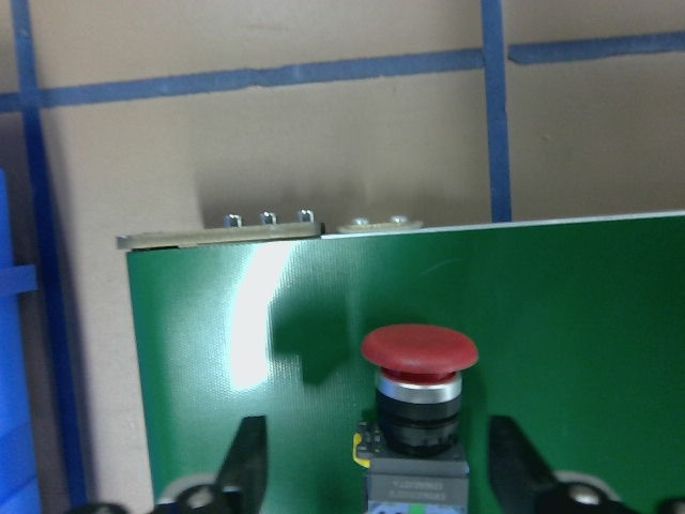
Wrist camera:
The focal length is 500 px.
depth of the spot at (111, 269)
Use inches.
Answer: Approx. 10.5 inches.
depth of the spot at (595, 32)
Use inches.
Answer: Approx. 9.6 inches.
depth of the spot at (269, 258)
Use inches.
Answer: Approx. 7.5 inches.
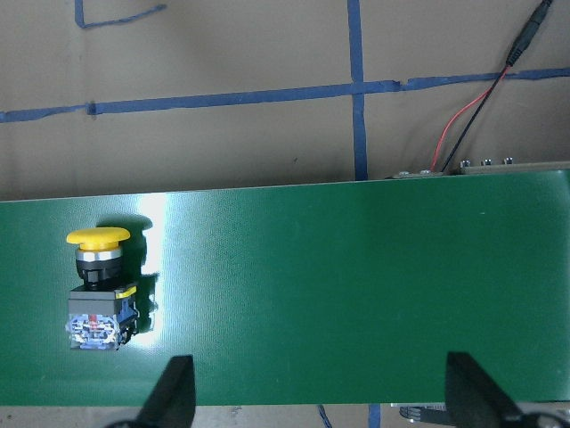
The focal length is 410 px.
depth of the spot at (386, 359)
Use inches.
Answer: Approx. 11.1 inches.
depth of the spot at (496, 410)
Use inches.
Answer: Approx. 4.3 inches.
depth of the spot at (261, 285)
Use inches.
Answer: Approx. 11.4 inches.
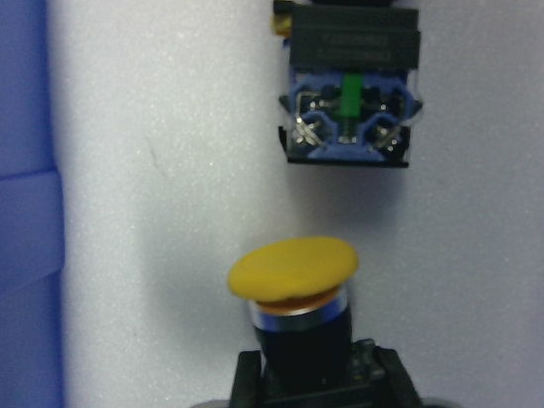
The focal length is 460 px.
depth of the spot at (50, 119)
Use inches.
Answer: Approx. 6.0 inches.
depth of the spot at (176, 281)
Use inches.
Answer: Approx. 6.3 inches.
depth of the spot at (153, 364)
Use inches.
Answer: Approx. 6.5 inches.
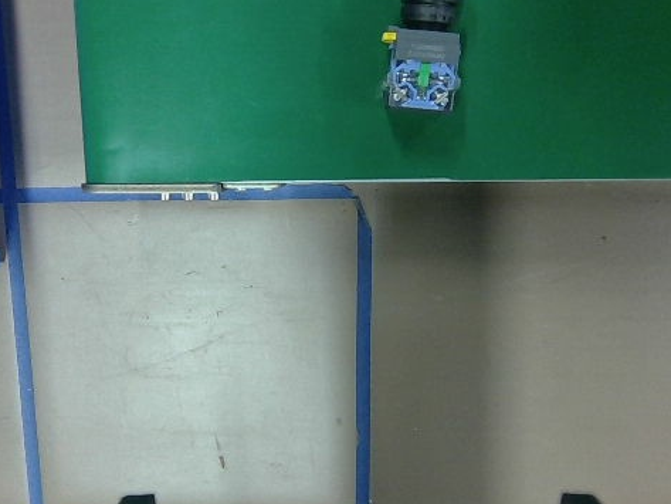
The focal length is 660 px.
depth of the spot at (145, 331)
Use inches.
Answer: Approx. 18.0 inches.
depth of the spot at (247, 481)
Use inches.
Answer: Approx. 18.7 inches.
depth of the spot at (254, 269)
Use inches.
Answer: Approx. 17.8 inches.
